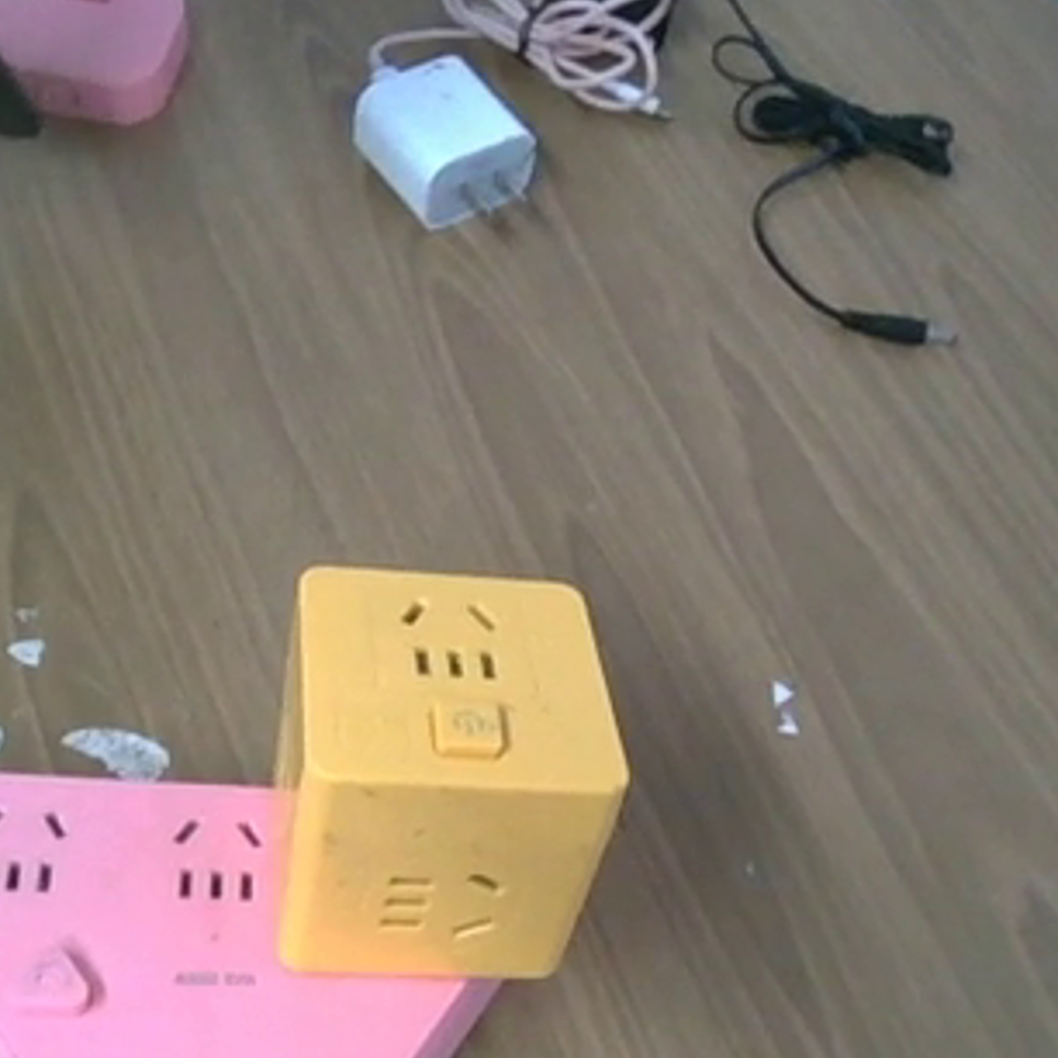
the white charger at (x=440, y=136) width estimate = 2.3 inches
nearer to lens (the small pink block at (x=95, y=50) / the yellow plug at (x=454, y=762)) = the yellow plug
